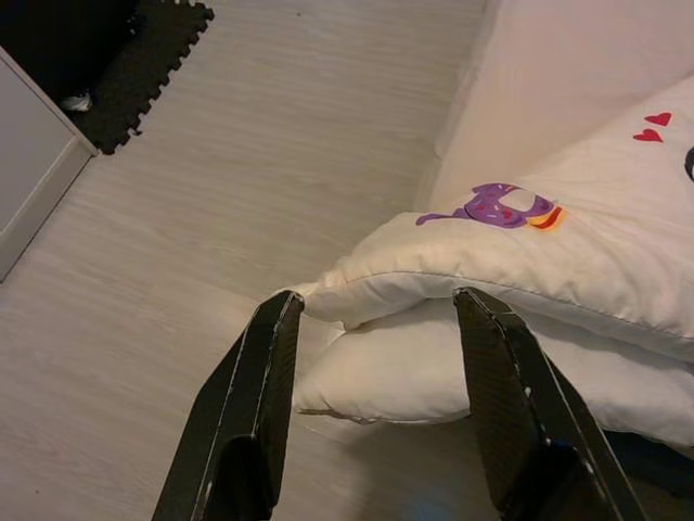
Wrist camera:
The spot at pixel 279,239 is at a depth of 97 cm.
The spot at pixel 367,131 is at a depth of 107 cm.
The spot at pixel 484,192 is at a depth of 39 cm.
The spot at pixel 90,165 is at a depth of 113 cm.
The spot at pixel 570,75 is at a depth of 56 cm.
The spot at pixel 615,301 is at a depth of 29 cm.
